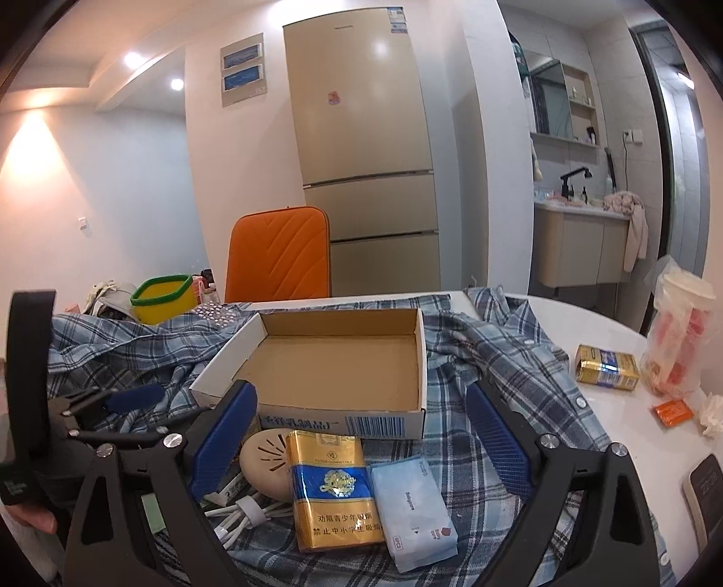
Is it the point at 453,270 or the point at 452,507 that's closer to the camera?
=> The point at 452,507
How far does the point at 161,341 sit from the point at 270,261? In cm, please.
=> 34.8 centimeters
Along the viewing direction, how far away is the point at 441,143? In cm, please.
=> 134.8 centimeters
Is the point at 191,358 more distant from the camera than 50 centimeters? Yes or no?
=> No
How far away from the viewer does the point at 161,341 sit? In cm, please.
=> 32.7 centimeters
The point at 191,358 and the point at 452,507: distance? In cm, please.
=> 36.7 centimeters
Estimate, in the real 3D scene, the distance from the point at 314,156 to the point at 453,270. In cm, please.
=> 109.5 centimeters
